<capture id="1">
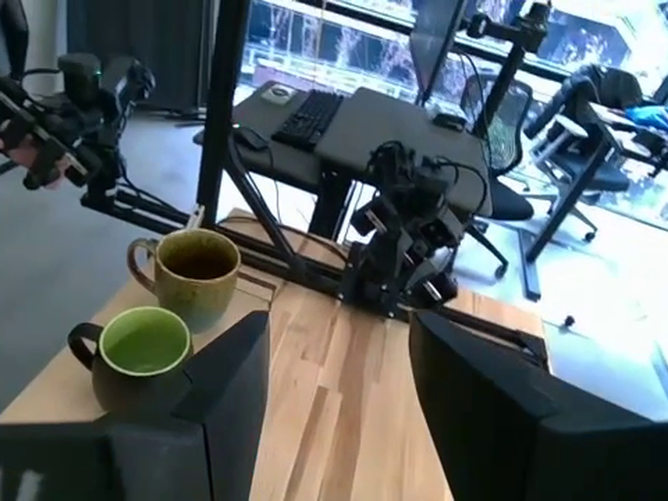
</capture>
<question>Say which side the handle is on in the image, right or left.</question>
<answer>Left</answer>
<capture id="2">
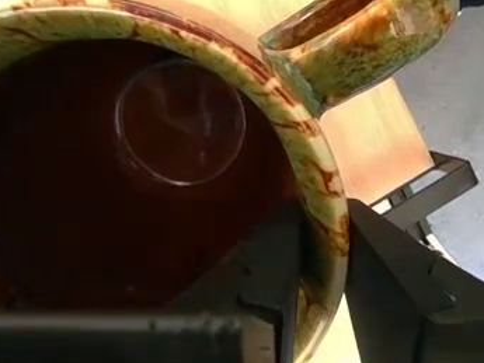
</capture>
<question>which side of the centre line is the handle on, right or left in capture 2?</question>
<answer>Right</answer>
